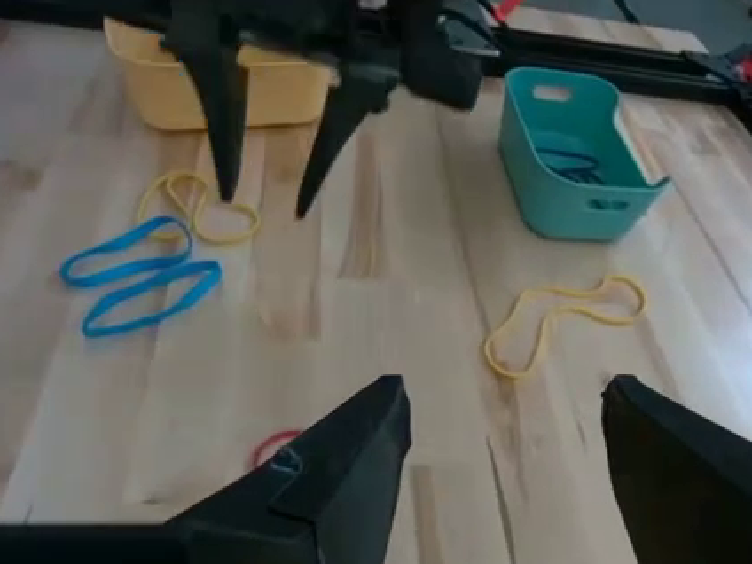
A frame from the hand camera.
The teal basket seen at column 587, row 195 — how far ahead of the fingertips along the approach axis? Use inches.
11.8 in.

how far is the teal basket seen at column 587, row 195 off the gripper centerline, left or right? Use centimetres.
Right: 7.7 cm.

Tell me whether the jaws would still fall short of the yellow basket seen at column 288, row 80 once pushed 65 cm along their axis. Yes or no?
No.

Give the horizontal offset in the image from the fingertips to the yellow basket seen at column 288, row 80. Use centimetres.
Left: 13.7 cm.

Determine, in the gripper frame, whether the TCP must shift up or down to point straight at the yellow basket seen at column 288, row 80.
Up.

